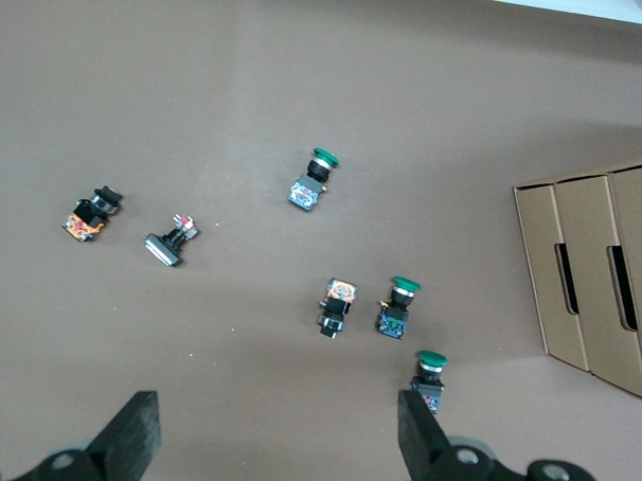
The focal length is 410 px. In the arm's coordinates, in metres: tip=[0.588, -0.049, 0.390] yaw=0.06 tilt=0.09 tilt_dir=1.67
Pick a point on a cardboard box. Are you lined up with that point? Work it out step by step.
Cardboard box: pixel (580, 217)
Where the gripper would land: (296, 290)
Error right in the picture ≈ 0.314 m
Error up in the picture ≈ 0.089 m
Picture right, in the arm's axes = (cos(yaw), sin(yaw)) = (cos(0.06), sin(0.06)) = (0.998, 0.060)
Picture up, in the arm's axes = (-sin(yaw), cos(yaw)) = (-0.060, 0.998)
Move = error right × picture right + error up × picture up = 0.314 × (0.998, 0.060) + 0.089 × (-0.060, 0.998) = (0.308, 0.108) m
Goal = tip + move = (0.588, -0.049) + (0.308, 0.108) = (0.896, 0.059) m
Distance to move = √(0.308² + 0.108²) = 0.326 m
Lined up (within 0.02 m)? 0.326 ≥ 0.02, so no
